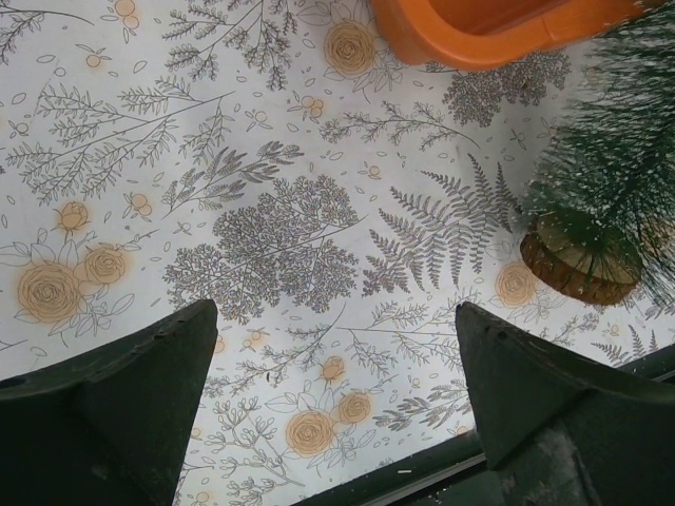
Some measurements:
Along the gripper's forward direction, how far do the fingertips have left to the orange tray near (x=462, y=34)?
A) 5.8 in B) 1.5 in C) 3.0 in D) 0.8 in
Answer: A)
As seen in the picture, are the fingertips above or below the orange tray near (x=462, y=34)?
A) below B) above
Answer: A)
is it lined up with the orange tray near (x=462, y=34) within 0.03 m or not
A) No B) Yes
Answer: A)
